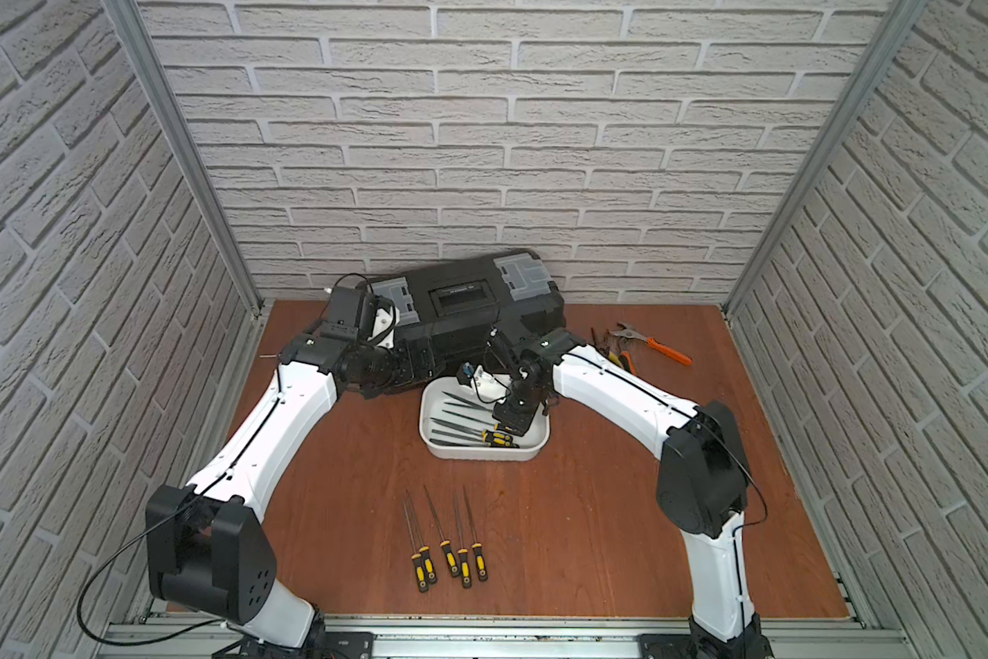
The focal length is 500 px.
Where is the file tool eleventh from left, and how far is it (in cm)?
(494, 441), 97.0 cm
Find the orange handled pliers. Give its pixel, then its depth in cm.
(624, 333), 116.6 cm
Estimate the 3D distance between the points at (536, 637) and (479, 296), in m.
0.612
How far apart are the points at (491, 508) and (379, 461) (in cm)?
23.2
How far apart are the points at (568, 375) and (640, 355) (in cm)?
55.8
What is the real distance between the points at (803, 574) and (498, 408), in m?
0.588
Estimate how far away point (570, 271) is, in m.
1.196
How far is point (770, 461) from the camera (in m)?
0.975
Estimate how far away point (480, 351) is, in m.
1.006
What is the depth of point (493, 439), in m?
0.970
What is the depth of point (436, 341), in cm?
94.1
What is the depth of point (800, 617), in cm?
81.2
